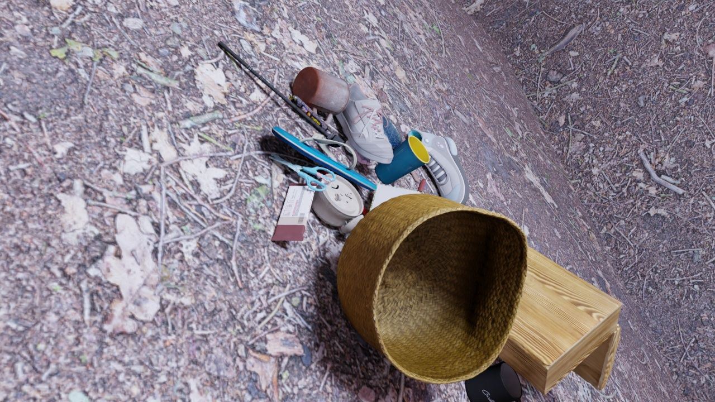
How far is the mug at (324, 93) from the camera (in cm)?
118.0
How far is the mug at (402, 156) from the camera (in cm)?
125.9
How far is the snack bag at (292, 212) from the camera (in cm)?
92.8
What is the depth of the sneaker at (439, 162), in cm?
146.9
